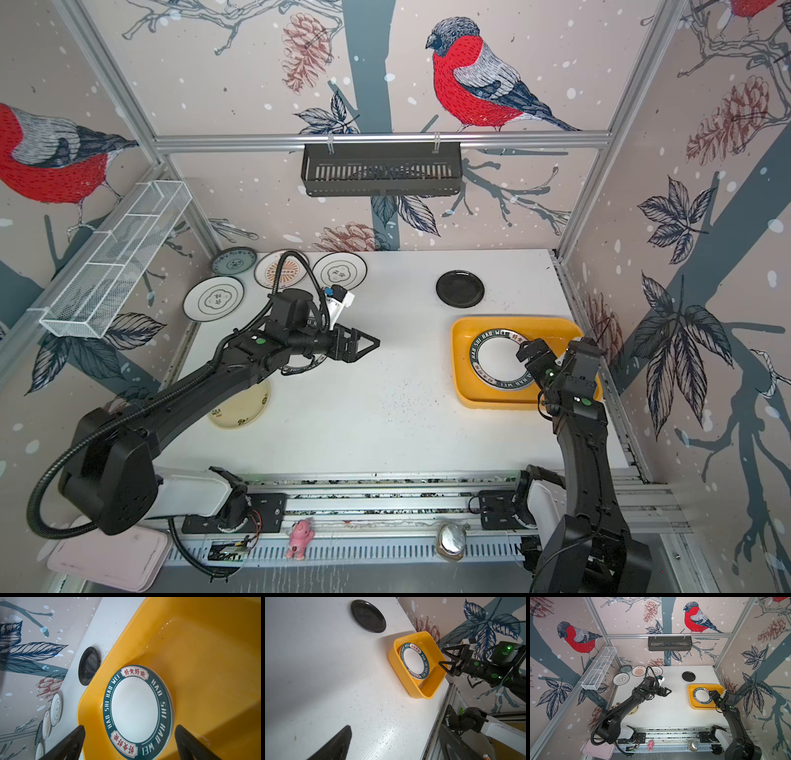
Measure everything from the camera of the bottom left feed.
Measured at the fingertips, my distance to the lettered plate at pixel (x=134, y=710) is 118 mm.
